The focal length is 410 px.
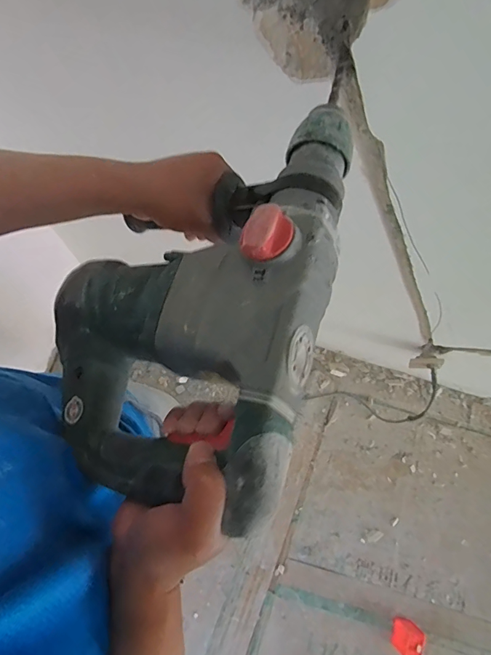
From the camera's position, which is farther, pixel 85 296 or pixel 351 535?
pixel 351 535

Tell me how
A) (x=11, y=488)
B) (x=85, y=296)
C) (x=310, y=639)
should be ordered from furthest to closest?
(x=310, y=639) > (x=85, y=296) > (x=11, y=488)

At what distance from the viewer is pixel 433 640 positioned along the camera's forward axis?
46.98 inches

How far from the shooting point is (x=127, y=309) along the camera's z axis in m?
0.33

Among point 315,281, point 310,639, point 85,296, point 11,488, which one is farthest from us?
point 310,639

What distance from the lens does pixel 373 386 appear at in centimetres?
143.2

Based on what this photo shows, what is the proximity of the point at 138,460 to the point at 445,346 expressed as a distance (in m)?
0.99

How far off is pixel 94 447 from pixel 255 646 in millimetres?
1236

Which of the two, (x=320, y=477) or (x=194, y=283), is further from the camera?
(x=320, y=477)

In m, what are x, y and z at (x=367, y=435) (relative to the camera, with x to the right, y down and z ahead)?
(0.414, 0.368, 1.390)

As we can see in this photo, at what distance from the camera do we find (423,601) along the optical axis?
4.116 feet

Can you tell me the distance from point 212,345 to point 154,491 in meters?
0.10

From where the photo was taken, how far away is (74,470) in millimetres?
303

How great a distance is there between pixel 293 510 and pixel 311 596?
0.25 m

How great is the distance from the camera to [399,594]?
1.26 metres

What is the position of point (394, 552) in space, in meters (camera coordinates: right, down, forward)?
(0.476, 0.718, 1.303)

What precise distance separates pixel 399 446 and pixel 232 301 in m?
1.29

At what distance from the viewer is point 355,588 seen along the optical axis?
126.7cm

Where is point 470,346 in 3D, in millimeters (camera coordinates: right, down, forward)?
(564, 49, 1023)

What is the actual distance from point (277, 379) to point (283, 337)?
1.16 inches

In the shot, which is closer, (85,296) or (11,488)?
(11,488)

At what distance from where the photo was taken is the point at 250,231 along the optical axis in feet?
0.94

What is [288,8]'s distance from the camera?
15.54 inches
